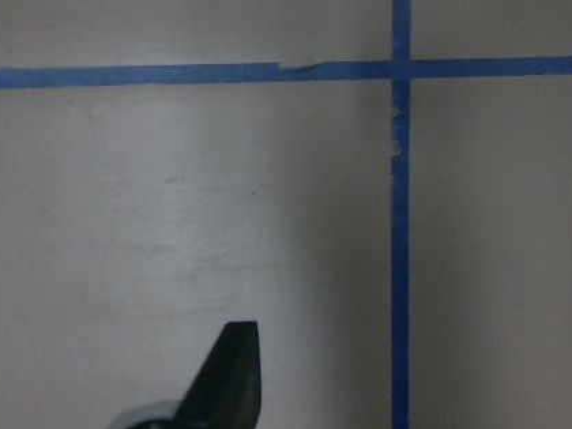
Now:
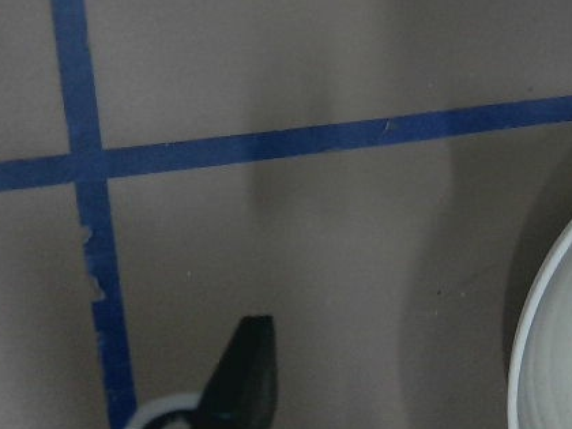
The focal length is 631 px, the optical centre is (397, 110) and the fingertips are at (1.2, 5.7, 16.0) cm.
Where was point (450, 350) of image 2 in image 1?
out of view
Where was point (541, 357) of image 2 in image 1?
out of view
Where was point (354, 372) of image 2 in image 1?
[544, 227]
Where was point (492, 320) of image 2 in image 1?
out of view
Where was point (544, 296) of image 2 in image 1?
out of view
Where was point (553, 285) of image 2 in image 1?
out of view
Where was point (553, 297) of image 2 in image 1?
out of view
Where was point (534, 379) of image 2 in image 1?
out of view
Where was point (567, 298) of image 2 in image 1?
out of view
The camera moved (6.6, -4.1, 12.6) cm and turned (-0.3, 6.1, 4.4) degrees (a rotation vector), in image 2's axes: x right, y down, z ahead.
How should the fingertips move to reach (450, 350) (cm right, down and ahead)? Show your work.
Same point in image 1: out of view, so can't triangulate
Depth ≈ 24.7 cm
Right of the camera = (x - centre x) * depth / focal length = (450 - 397) * 24.7 / 631 = 2.1 cm
Down from the camera = (y - centre y) * depth / focal length = (350 - 110) * 24.7 / 631 = 9.4 cm
Offset = (right, down, depth) - fingertips = (2.1, 9.4, 24.7) - (1.2, 5.7, 16.0) = (0.9, 3.7, 8.7) cm
Would the fingertips close on that exact spot? no
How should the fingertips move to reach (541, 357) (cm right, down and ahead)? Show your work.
Same point in image 1: out of view, so can't triangulate
Depth ≈ 24.6 cm
Right of the camera = (x - centre x) * depth / focal length = (541 - 397) * 24.6 / 631 = 5.6 cm
Down from the camera = (y - centre y) * depth / focal length = (357 - 110) * 24.6 / 631 = 9.6 cm
Offset = (right, down, depth) - fingertips = (5.6, 9.6, 24.6) - (1.2, 5.7, 16.0) = (4.4, 3.9, 8.6) cm
Would the fingertips close on that exact spot? no
